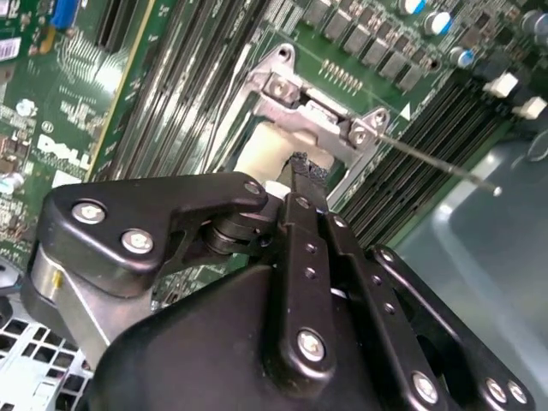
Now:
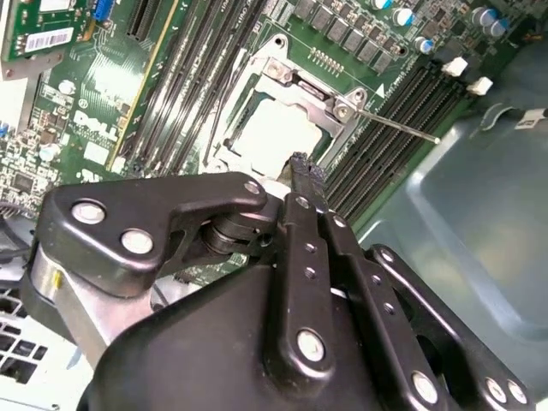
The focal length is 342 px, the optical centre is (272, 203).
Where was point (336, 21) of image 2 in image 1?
[354, 29]
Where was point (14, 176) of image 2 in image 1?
out of view
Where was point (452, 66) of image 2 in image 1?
[499, 85]
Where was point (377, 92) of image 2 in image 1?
[401, 113]
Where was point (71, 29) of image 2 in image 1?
[17, 40]
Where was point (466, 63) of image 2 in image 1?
[516, 81]
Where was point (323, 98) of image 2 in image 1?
[336, 121]
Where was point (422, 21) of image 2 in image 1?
[460, 28]
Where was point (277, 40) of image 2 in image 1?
[282, 52]
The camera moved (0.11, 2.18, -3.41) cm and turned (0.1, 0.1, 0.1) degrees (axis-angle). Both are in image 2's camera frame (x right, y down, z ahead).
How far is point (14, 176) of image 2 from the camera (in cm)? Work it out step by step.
In image 1: out of view, so can't triangulate
Depth by eye ≈ 22.3 cm
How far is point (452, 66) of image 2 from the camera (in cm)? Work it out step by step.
In image 1: (499, 85)
Lens distortion: small
With the camera's turn undone = (499, 85) rotated by (-0.1, -0.1, -0.1) degrees = (498, 85)
Parallax in x = 498 - 452 = 46 px
Pixels from centre = 498 - 272 = 226 px
Depth = (focal length * move right - pixels from centre * move ahead) / parallax = (342 * 0.11 - 226 * (-3.41)) / 46 = (37.62 - (-770.66)) / 46 = 808.28 / 46 = 17.6 cm
